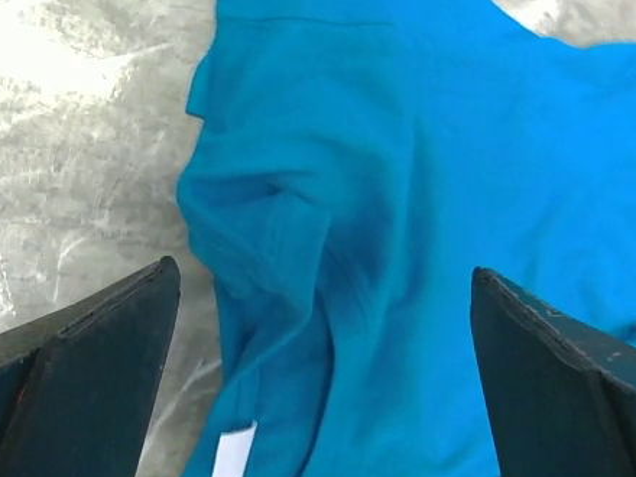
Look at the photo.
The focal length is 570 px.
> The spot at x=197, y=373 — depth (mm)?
247 millimeters
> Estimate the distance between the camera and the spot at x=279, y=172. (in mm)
215 millimeters
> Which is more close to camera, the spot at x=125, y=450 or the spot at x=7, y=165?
the spot at x=125, y=450
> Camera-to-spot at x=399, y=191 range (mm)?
233 millimeters
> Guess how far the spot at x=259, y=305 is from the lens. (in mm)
221 millimeters
